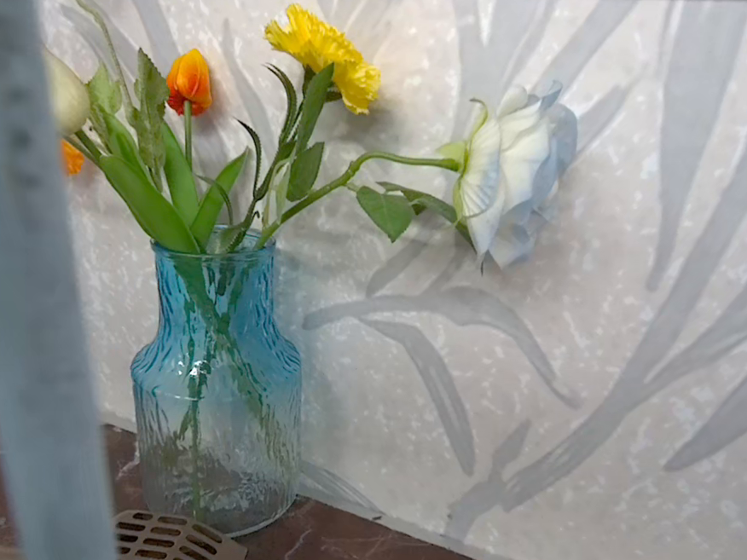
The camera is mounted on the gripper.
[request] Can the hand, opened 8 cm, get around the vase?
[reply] no
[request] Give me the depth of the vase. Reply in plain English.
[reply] 40.0 cm from the camera.
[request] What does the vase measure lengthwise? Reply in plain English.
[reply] 18.4 cm.
